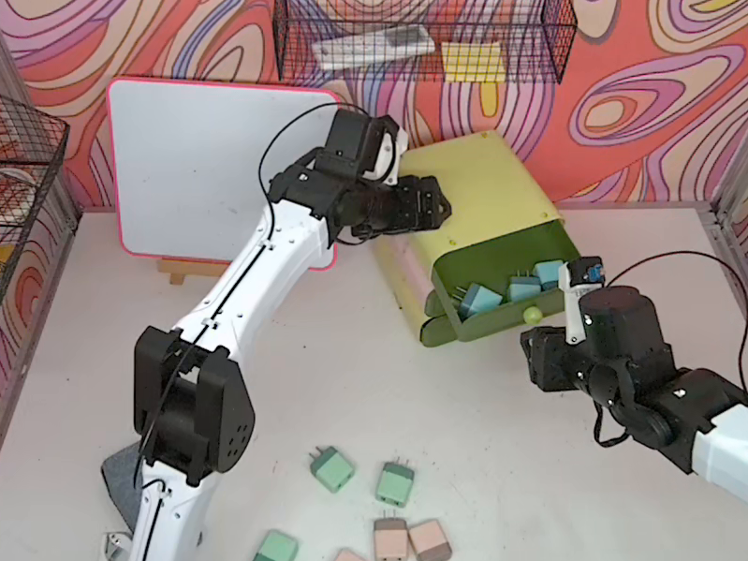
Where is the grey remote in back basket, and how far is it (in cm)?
(374, 46), 90.5 cm
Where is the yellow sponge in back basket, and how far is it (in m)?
(484, 60), 0.928 m
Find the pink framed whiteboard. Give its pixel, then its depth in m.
(193, 166), 1.041 m
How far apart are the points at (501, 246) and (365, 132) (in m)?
0.27
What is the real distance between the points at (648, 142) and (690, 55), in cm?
16.7
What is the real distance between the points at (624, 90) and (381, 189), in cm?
51.7
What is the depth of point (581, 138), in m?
1.16
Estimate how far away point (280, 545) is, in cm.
84.3
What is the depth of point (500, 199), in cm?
94.8
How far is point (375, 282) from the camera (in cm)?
112.9
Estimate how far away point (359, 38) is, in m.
0.90
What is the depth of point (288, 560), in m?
0.83
